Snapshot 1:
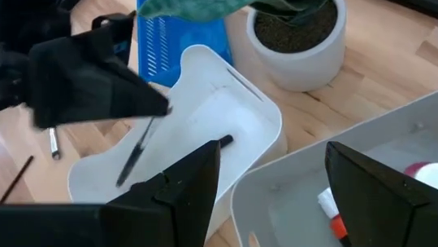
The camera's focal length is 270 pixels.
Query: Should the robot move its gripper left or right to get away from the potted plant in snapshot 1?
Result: left
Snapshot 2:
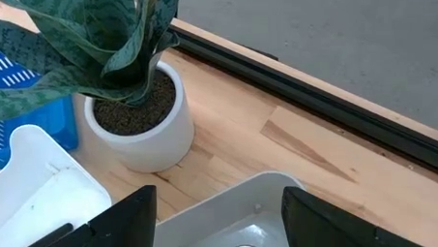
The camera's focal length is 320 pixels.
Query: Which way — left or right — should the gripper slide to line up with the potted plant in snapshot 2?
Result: left
